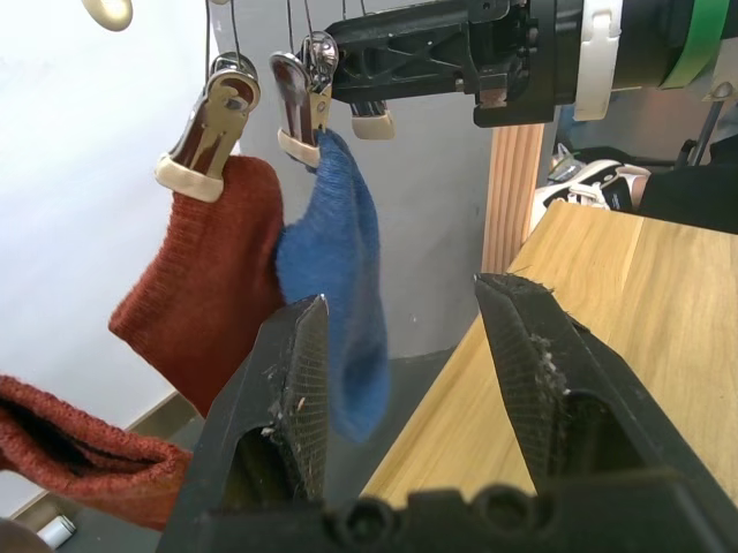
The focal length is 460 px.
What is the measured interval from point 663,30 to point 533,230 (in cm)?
30.0

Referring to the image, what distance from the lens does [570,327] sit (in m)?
0.076

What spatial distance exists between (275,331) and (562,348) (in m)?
0.048

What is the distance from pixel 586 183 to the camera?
2.713 ft

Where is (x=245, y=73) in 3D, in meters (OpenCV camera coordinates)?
(-0.039, -0.056, 0.132)

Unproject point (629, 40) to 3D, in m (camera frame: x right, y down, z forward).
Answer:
(0.081, -0.075, 0.153)

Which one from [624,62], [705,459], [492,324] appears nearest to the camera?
[492,324]

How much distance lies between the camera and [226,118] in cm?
13.9

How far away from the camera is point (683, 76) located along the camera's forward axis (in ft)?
0.526

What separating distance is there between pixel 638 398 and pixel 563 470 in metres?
0.016

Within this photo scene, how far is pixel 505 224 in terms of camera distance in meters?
0.454

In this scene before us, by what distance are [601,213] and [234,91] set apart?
1.370 feet

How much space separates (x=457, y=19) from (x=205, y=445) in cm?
14.8

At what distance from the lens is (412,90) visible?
0.558 ft

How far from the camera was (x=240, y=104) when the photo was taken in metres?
0.137

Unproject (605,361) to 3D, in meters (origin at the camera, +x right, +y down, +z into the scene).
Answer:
(0.034, 0.014, 0.070)

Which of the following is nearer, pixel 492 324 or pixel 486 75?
pixel 492 324

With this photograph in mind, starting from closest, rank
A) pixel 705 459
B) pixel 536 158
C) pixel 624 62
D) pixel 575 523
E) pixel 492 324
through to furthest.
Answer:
pixel 575 523
pixel 492 324
pixel 624 62
pixel 705 459
pixel 536 158

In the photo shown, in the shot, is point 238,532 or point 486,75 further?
point 486,75

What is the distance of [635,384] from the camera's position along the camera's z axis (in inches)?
2.63

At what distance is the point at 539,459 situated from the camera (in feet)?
0.245

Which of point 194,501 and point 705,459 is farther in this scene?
point 705,459

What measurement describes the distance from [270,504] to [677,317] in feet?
1.191
